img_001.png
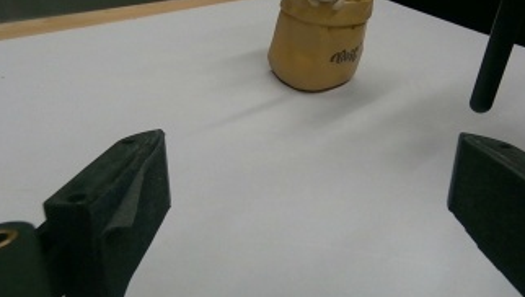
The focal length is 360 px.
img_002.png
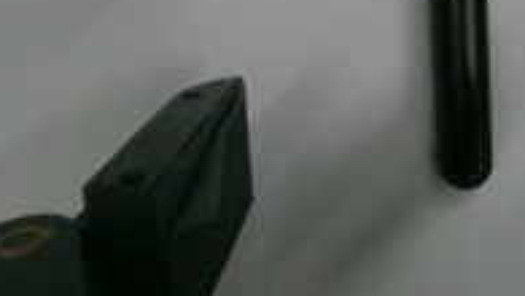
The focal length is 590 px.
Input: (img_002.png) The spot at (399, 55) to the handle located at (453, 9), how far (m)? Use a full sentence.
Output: Measured in 3D, the distance from the spot at (399, 55) to the handle located at (453, 9) is 0.016 m.
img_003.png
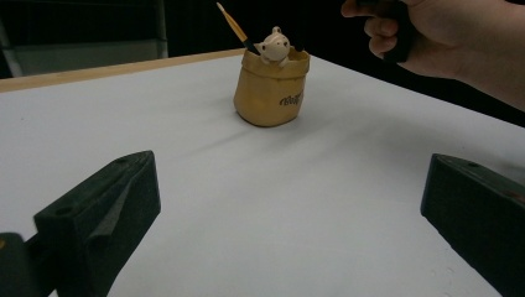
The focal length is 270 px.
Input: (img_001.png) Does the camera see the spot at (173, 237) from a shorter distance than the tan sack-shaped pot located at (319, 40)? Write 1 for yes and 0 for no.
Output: 1
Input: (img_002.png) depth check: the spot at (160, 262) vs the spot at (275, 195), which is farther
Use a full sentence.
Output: Of the spot at (160, 262) and the spot at (275, 195), the one sitting further away is the spot at (275, 195).
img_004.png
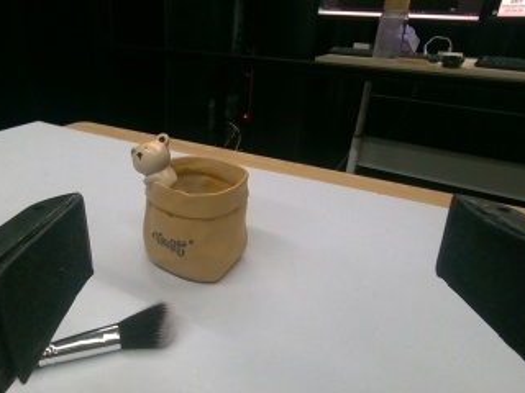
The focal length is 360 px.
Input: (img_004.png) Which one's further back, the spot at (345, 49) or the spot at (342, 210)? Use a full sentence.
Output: Comparing how far the spot at (345, 49) and the spot at (342, 210) are from the camera, the farther is the spot at (345, 49).
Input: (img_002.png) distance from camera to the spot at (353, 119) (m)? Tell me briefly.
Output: The depth at the spot at (353, 119) is 0.121 m.
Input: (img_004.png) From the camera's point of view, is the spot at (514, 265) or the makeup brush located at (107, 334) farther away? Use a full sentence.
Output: Of the makeup brush located at (107, 334) and the spot at (514, 265), the one with the larger depth is the makeup brush located at (107, 334).
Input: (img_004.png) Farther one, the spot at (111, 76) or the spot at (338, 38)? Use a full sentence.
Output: Ranking the spot at (111, 76) and the spot at (338, 38) by depth, the farther comes out as the spot at (338, 38).
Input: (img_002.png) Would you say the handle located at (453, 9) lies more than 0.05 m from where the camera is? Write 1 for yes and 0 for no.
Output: 1
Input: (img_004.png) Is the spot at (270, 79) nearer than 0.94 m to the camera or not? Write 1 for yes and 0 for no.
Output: 0
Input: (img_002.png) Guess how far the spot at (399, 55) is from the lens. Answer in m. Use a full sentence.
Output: The camera is separated from the spot at (399, 55) by 0.119 m.
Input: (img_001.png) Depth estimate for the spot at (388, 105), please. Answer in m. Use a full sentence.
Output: The spot at (388, 105) lies at roughly 0.305 m from the camera.
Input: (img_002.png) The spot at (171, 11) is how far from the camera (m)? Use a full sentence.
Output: In camera coordinates, the spot at (171, 11) has a depth of 0.117 m.
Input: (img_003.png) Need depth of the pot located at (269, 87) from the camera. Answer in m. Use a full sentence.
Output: The image puts the pot located at (269, 87) at a depth of 0.288 m.
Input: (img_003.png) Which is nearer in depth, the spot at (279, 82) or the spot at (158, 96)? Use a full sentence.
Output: Between the spot at (279, 82) and the spot at (158, 96), the one closer to the camera is the spot at (279, 82).
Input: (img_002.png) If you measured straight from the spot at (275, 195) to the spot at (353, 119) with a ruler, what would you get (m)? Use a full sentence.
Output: In the real scene, the spot at (275, 195) and the spot at (353, 119) are separated by 0.022 m, point to point.
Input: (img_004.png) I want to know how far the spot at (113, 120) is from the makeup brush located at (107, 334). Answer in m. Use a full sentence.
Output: The estimated distance from the makeup brush located at (107, 334) to the spot at (113, 120) is 1.496 m.
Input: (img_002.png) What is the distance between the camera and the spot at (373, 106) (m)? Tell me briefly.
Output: The depth of the spot at (373, 106) is 0.121 m.
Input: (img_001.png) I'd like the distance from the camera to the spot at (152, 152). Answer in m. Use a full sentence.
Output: The range from the camera to the spot at (152, 152) is 0.085 m.
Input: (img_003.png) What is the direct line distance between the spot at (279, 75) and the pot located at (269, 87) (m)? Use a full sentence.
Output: From the spot at (279, 75) to the pot located at (269, 87) it is 0.017 m.
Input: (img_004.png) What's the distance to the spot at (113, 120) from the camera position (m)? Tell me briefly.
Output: The spot at (113, 120) is at a depth of 1.529 m.
